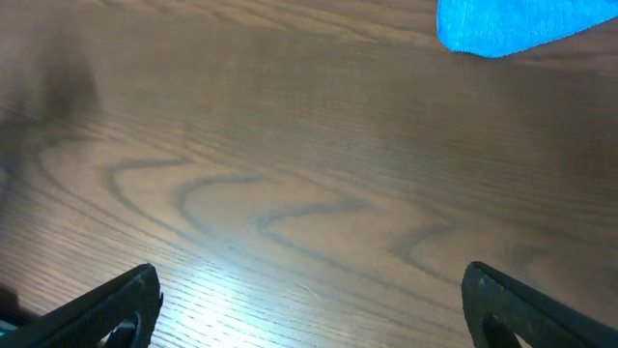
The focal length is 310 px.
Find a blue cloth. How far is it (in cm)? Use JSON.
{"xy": [488, 28], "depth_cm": 32.1}
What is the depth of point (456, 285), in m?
0.28
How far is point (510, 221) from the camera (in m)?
0.28
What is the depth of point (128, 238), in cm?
33.7
